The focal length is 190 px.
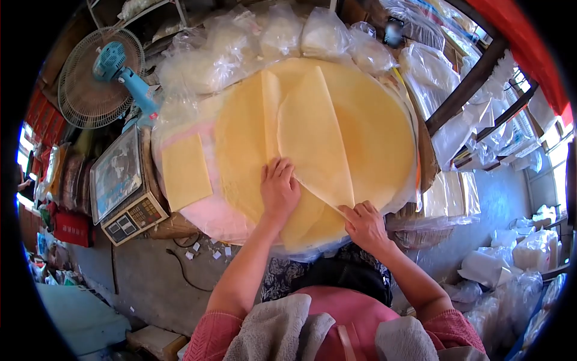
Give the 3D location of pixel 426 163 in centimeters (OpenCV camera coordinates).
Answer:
(37.5, -6.0, 45.4)

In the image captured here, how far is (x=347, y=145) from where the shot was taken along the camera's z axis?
462 mm

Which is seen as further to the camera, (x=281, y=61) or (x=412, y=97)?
(x=281, y=61)

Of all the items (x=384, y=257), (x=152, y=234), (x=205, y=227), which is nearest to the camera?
(x=384, y=257)

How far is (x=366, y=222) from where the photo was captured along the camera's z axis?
0.348 m

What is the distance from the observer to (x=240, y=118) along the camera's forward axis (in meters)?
0.478

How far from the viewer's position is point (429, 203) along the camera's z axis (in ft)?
1.849

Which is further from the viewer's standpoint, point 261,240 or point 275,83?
point 275,83

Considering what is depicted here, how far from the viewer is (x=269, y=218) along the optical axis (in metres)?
0.365

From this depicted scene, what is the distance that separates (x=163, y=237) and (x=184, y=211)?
17.7 cm

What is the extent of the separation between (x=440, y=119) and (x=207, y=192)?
70.4 centimetres

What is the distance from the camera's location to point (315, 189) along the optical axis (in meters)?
0.421

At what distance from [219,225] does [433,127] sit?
694mm

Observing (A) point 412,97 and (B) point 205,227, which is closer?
(B) point 205,227

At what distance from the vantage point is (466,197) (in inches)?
25.17

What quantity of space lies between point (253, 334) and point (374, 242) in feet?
0.921

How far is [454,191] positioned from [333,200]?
664 millimetres

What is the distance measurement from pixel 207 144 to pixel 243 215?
8.76 inches

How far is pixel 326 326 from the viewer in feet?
0.655

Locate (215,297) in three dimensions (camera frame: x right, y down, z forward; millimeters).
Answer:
(-141, 192, 246)

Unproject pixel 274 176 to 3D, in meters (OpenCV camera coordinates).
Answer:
(-0.053, -0.016, 0.406)

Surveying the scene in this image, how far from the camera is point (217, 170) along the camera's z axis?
1.451 ft

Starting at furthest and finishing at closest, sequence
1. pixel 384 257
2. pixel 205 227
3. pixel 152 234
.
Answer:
pixel 152 234
pixel 205 227
pixel 384 257
